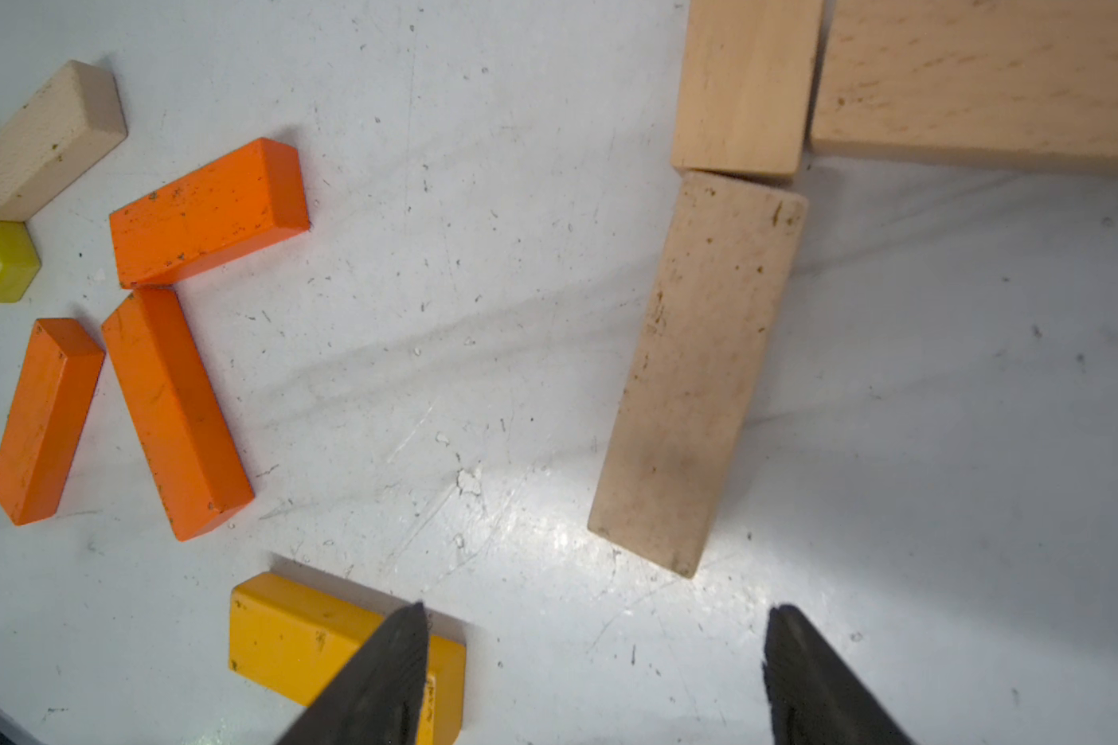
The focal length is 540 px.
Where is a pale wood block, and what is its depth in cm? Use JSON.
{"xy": [693, 372], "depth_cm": 12.7}
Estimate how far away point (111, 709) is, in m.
0.247
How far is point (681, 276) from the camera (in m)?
0.128
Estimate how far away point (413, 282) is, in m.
0.174
